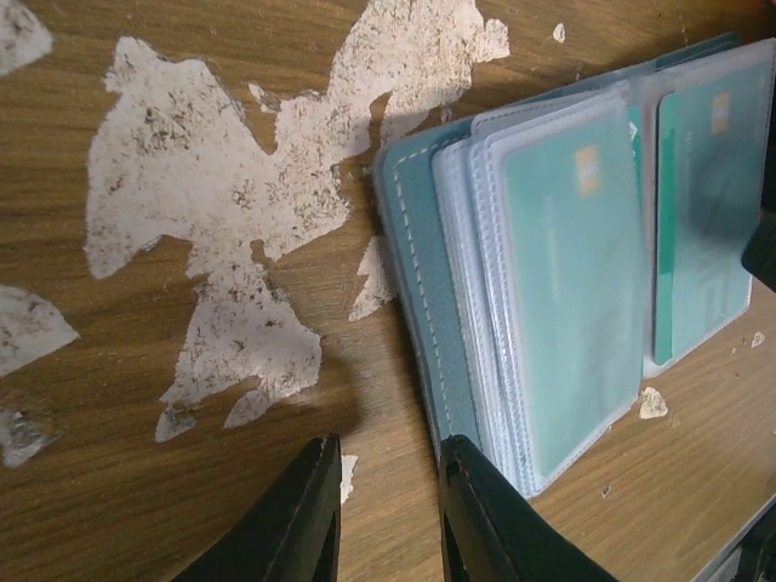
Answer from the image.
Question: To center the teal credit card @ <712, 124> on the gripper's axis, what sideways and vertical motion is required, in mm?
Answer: 93 mm right, 58 mm up

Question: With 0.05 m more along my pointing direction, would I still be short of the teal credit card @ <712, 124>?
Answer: yes

